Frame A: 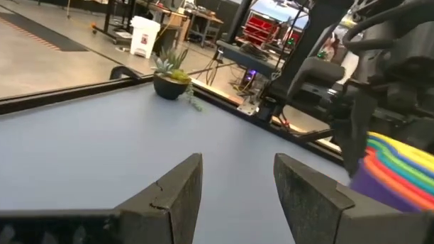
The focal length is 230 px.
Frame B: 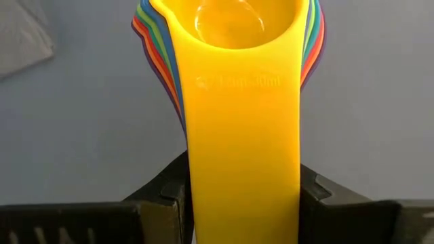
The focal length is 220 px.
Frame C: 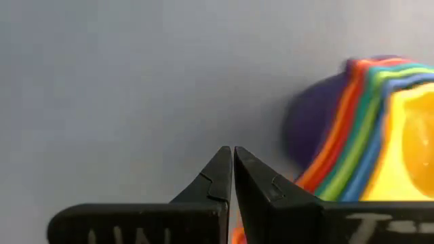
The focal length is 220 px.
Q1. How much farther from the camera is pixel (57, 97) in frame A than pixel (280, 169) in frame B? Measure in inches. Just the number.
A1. 14.8

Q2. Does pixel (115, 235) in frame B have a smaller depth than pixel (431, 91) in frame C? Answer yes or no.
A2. yes

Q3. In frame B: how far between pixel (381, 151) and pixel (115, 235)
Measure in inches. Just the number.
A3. 9.1

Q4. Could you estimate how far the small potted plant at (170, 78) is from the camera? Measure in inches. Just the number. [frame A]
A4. 24.4

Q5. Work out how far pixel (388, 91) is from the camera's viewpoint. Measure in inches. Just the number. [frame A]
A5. 8.9

